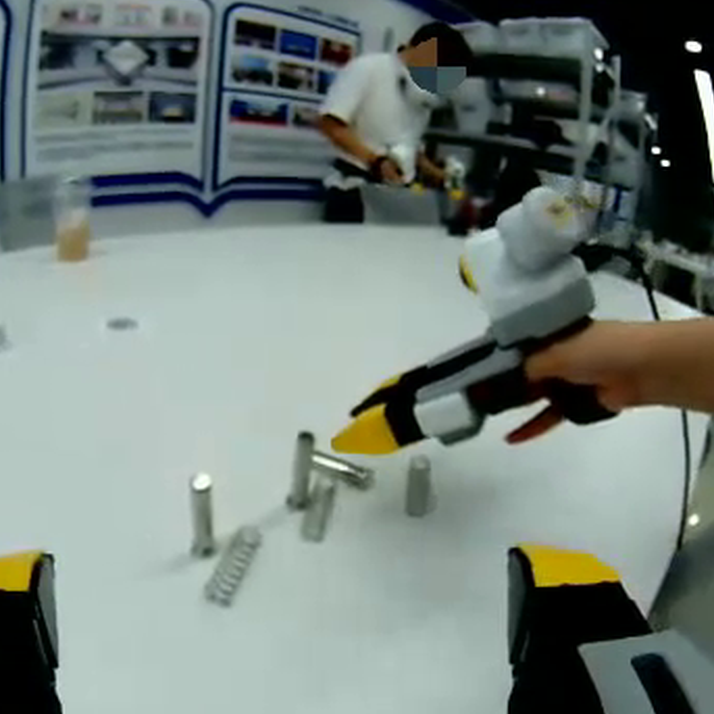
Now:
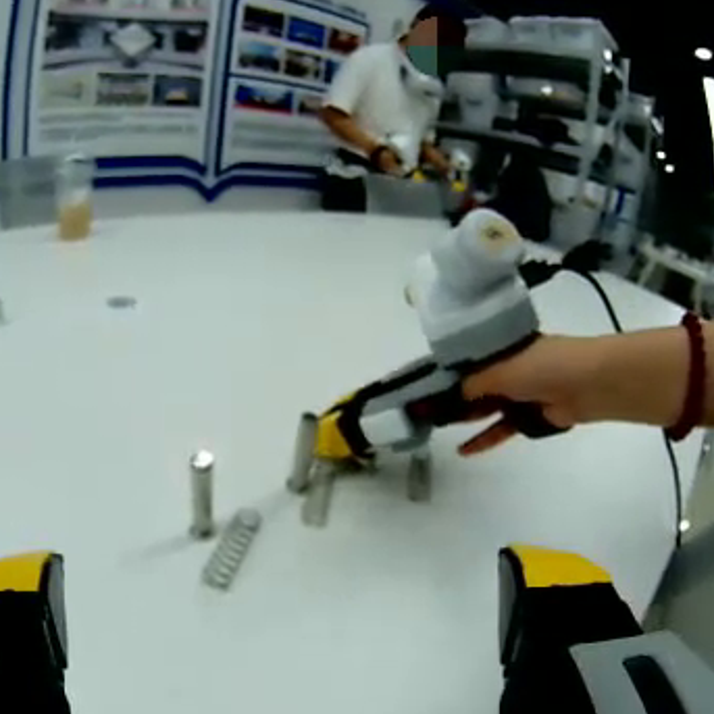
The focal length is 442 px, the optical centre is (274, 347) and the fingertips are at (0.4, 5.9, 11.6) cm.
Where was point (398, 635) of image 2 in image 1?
[399, 647]
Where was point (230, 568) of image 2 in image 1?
[232, 585]
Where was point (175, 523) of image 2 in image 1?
[177, 542]
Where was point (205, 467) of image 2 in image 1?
[204, 488]
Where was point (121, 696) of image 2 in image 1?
[124, 708]
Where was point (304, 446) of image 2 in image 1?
[301, 464]
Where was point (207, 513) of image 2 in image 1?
[208, 531]
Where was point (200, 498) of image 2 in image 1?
[201, 518]
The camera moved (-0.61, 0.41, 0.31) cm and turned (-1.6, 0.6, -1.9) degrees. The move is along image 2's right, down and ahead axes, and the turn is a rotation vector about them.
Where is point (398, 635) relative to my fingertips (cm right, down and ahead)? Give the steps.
In image 1: (399, 647)
Lens distortion: significant, but it mostly cancels in the depth
Corrected for the turn = (399, 647) rotated by (1.6, -0.6, 1.9) degrees = (382, 632)
Shift in x = 382 - 398 = -16 px
Pixels from centre = 382 - 274 = 108 px
Depth = (focal length * move right - pixels from centre * move ahead) / shift = (442 * (-0.61) - 108 * 0.31) / (-16) = (-269.62 - 33.48) / (-16) = -303.1 / (-16) = 18.9 cm
Right of the camera: about 6.5 cm
Down from the camera: about 15.1 cm
From the fingertips = (right, down, depth) - fingertips = (6.5, 15.1, 18.9) - (0.4, 5.9, 11.6) = (6.1, 9.2, 7.3) cm
Would closing now pinch that exact spot? no
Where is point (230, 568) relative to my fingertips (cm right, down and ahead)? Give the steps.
In image 1: (232, 585)
Lens distortion: too large to triangulate
Depth: about 22.1 cm
Right of the camera: about -2.4 cm
Down from the camera: about 12.2 cm
From the fingertips = (right, down, depth) - fingertips = (-2.4, 12.2, 22.1) - (0.4, 5.9, 11.6) = (-2.8, 6.3, 10.5) cm
Would closing now pinch that exact spot? no
